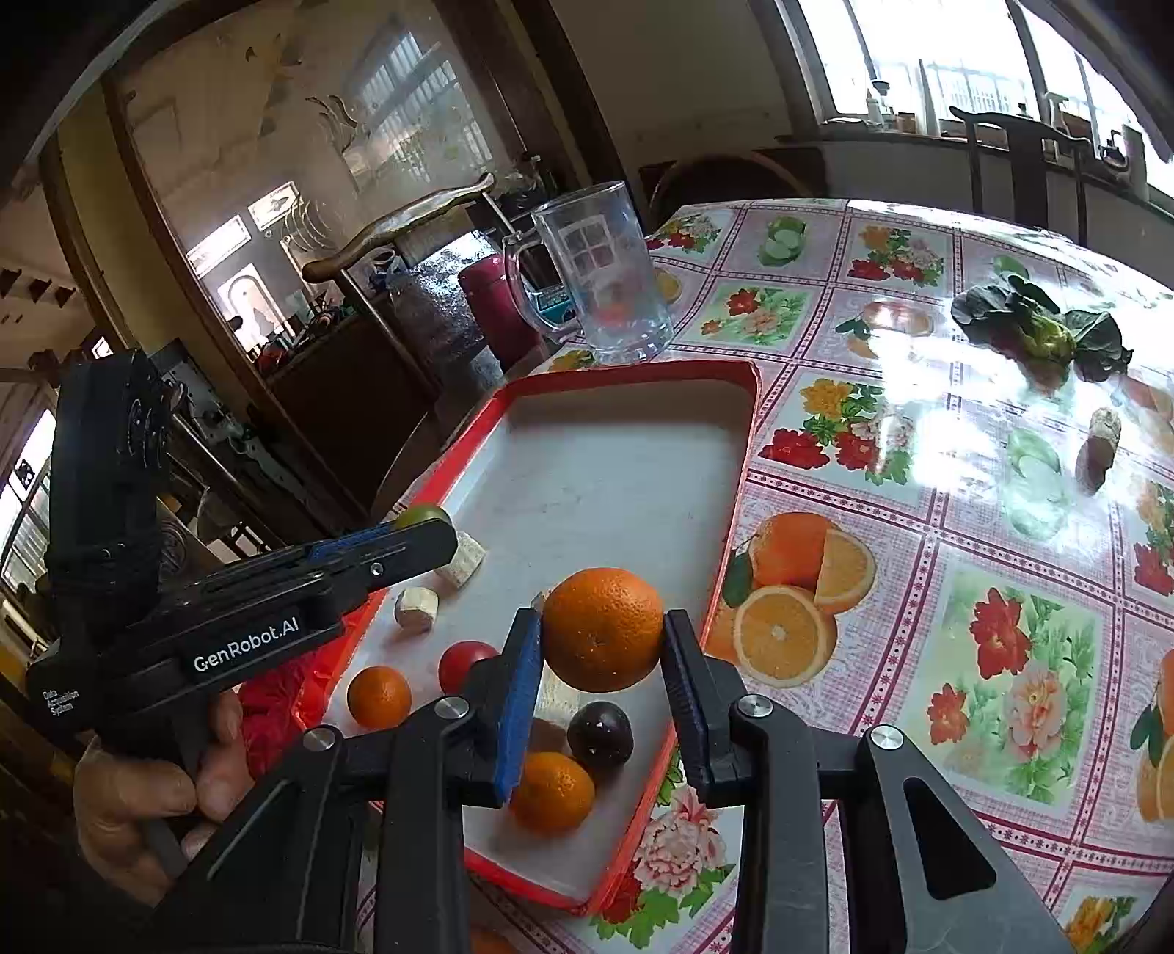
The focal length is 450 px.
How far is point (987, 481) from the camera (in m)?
0.179
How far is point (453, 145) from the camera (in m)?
1.318
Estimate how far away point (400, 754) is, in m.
0.063
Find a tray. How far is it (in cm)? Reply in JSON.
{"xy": [572, 472], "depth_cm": 29.6}
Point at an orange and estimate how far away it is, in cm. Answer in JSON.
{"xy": [601, 617], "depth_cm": 11.2}
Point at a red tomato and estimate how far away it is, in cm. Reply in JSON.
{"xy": [450, 664], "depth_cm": 19.0}
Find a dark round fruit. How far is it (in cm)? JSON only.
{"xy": [601, 730], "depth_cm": 15.1}
